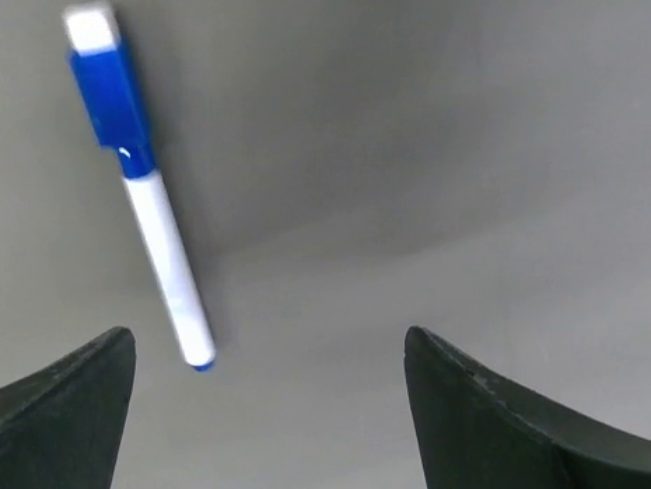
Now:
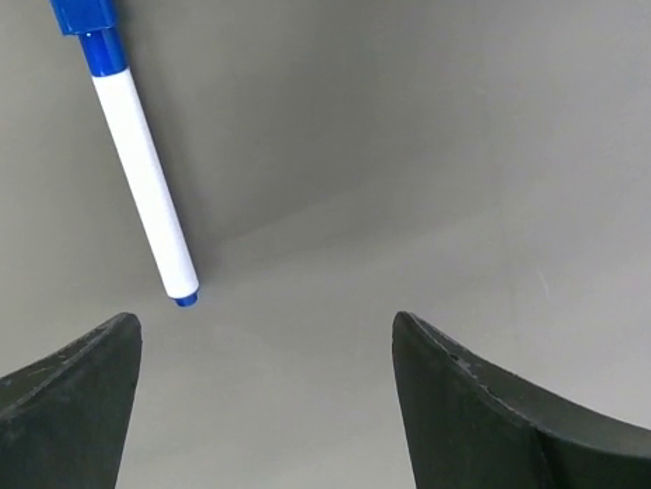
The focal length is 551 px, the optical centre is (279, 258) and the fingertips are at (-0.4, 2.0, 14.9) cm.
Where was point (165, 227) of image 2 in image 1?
[187, 304]
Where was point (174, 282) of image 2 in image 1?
[193, 352]
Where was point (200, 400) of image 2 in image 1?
[212, 448]
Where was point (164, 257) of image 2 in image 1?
[184, 330]
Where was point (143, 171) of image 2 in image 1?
[169, 258]
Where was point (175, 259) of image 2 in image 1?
[195, 332]
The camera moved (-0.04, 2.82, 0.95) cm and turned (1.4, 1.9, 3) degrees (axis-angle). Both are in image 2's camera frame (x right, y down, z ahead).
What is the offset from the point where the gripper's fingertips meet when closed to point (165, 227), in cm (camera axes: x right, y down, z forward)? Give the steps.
Match in image 1: (187, 304)
Lens distortion: small
Corrected for the turn = (187, 304) rotated by (-1.4, -1.9, -3) degrees = (171, 323)
Parallax in y = 323 - 227 = 96 px
Pixels from centre = 323 - 258 = 65 px
Depth = (focal length * move down - pixels from centre * move ahead) / parallax = (551 * 2.82 - 65 * 0.95) / 96 = (1553.82 - 61.75) / 96 = 1492.07 / 96 = 15.5 cm
Right of the camera = (x - centre x) * depth / focal length = (165 - 279) * 15.5 / 551 = -3.2 cm
Down from the camera = (y - centre y) * depth / focal length = (227 - 258) * 15.5 / 551 = -0.9 cm
From the fingertips = (right, down, depth) - fingertips = (-3.2, -0.9, 15.5) - (-0.4, 2.0, 14.9) = (-2.8, -2.9, 0.6) cm
Between the fingers? no
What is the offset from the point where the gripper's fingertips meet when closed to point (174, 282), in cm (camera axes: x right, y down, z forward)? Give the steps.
Match in image 1: (193, 352)
Lens distortion: small
Corrected for the turn = (193, 352) rotated by (-1.4, -1.9, -3) degrees = (179, 371)
Parallax in y = 371 - 282 = 89 px
Pixels from centre = 371 - 258 = 113 px
Depth = (focal length * move down - pixels from centre * move ahead) / parallax = (551 * 2.82 - 113 * 0.95) / 89 = (1553.82 - 107.35) / 89 = 1446.47 / 89 = 16.3 cm
Right of the camera = (x - centre x) * depth / focal length = (174 - 279) * 16.3 / 551 = -3.1 cm
Down from the camera = (y - centre y) * depth / focal length = (282 - 258) * 16.3 / 551 = 0.7 cm
From the fingertips = (right, down, depth) - fingertips = (-3.1, 0.7, 16.3) - (-0.4, 2.0, 14.9) = (-2.7, -1.3, 1.4) cm
Between the fingers? no
